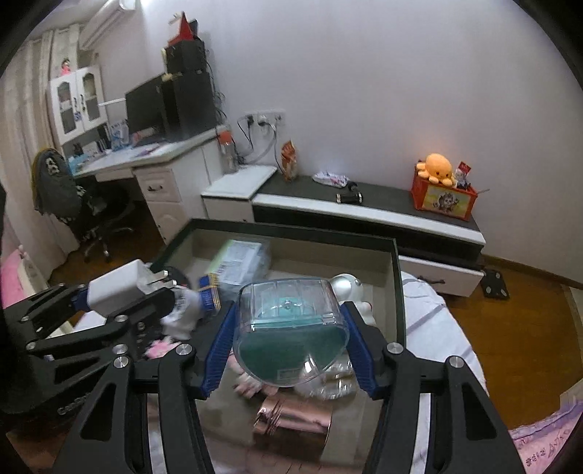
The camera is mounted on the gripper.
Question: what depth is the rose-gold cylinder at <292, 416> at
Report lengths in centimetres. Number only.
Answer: 12.4

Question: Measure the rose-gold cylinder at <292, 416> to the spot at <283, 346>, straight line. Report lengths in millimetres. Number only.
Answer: 76

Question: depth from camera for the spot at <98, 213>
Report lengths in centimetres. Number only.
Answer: 127.1

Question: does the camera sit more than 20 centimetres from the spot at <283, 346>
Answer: No

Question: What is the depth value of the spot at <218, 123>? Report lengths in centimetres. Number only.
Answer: 117.1

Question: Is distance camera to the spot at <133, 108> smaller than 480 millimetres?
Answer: No

